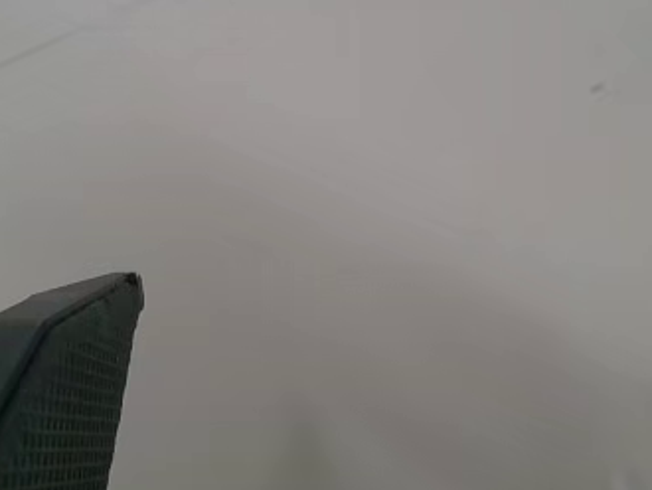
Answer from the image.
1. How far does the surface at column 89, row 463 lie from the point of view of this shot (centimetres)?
8.2 cm
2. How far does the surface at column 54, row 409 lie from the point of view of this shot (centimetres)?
7.3 cm
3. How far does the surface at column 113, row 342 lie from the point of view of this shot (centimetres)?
9.4 cm
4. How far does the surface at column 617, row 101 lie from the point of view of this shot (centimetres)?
20.9 cm
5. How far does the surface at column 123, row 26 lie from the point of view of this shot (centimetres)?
30.9 cm
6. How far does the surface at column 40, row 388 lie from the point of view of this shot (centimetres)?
7.0 cm
